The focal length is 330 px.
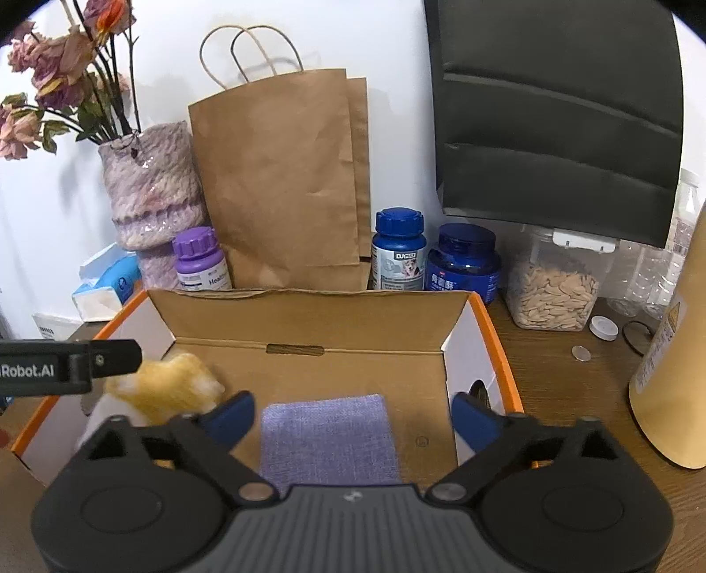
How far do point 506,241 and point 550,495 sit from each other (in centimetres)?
34.3

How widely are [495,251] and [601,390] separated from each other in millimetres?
196

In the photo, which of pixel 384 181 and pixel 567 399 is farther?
pixel 384 181

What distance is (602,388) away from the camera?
24.9cm

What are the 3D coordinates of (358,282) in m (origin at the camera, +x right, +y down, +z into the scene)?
(0.004, -0.041, 0.376)

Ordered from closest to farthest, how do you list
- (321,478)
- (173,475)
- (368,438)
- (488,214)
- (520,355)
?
(173,475) → (321,478) → (368,438) → (488,214) → (520,355)

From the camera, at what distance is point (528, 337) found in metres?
0.32

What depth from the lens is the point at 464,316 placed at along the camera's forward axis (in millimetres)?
270

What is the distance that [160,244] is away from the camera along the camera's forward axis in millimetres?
350

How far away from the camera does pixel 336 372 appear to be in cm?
29.6

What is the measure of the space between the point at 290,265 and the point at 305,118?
16.6 cm

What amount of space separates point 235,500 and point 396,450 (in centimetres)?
19.2

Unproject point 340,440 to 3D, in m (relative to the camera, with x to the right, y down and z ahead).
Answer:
(-0.010, 0.089, 0.228)

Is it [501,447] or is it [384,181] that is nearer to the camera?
[501,447]

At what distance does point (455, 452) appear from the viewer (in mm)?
218

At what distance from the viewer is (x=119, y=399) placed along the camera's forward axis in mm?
199

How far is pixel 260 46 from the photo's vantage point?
29.3cm

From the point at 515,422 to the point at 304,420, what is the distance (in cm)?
18.6

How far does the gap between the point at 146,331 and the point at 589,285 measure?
47.6cm

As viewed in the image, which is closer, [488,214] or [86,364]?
[86,364]

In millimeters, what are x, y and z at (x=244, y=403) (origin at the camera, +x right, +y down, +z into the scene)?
(-44, 34, 123)

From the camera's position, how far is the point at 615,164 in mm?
204

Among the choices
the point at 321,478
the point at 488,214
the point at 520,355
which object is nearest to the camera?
the point at 321,478
